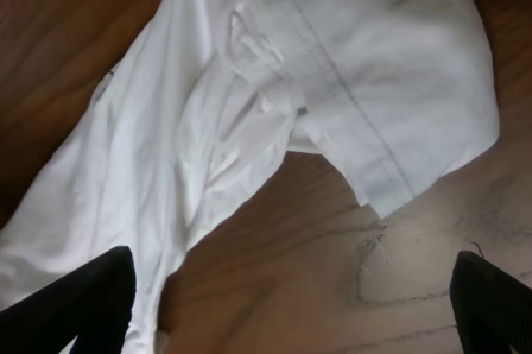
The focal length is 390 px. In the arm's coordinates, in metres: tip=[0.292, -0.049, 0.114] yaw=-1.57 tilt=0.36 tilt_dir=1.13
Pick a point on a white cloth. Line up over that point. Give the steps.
White cloth: pixel (311, 44)
Where the gripper would land: (365, 152)
Gap right in the image ≈ -0.029 m
Gap up in the image ≈ 0.052 m
Image right, in the arm's axes = (cos(yaw), sin(yaw)) = (cos(-1.57), sin(-1.57)) = (0.001, -1.000)
Image up, in the arm's axes = (-sin(yaw), cos(yaw)) = (1.000, 0.001)
Move = gap right × image right + gap up × image up = -0.029 × (0.001, -1.000) + 0.052 × (1.000, 0.001) = (0.052, 0.029) m
Goal = tip + move = (0.292, -0.049) + (0.052, 0.029) = (0.344, -0.020) m
Length of the move = √(0.052² + 0.029²) = 0.060 m
Lined up already (within 0.02 m)? 0.060 ≥ 0.02, so no
